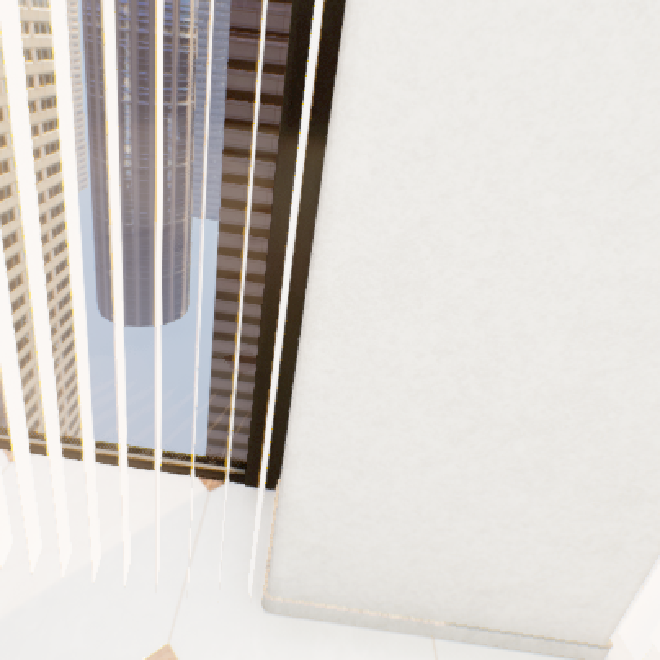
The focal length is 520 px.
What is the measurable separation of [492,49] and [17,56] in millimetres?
83717

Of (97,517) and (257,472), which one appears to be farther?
(257,472)

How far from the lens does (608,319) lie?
1.14 meters

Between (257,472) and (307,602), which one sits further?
(257,472)

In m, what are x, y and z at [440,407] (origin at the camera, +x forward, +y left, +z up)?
(1.26, -0.25, -0.17)

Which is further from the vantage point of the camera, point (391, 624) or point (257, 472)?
point (257, 472)

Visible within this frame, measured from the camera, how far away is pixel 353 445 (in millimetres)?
1320

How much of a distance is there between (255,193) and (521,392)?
59.6 meters

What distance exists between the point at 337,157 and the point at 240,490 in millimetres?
1421

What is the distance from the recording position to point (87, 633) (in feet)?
4.89

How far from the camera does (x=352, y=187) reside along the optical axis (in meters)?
0.99

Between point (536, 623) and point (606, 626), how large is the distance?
190mm

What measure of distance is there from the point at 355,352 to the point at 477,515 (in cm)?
58

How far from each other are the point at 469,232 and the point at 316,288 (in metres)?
0.33

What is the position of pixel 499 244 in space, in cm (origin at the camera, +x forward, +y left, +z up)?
(105, -33, 18)

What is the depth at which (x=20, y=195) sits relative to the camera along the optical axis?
2769 inches

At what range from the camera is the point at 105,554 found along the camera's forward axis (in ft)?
5.54

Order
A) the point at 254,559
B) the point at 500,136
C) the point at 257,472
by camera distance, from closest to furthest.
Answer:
1. the point at 500,136
2. the point at 254,559
3. the point at 257,472

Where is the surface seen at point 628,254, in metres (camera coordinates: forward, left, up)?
(1.06, -0.58, 0.16)

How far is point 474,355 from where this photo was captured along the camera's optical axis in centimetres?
118

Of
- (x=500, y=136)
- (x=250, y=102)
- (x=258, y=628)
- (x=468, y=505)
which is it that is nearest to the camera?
(x=500, y=136)

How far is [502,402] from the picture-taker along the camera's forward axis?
49.2 inches

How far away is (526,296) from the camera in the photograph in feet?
3.64
